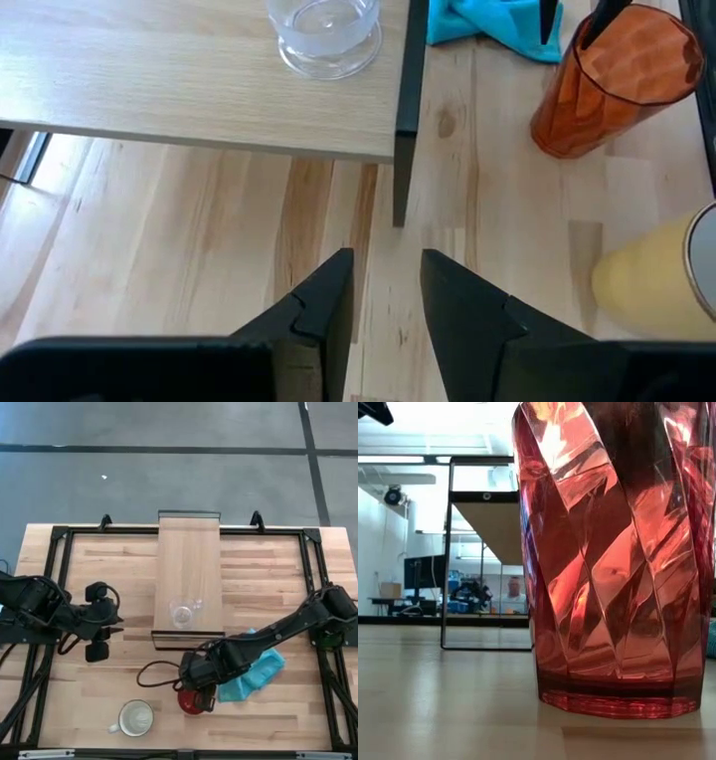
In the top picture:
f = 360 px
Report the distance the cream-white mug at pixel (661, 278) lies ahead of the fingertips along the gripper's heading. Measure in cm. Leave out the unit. 10.8
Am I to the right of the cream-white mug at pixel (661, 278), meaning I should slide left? No
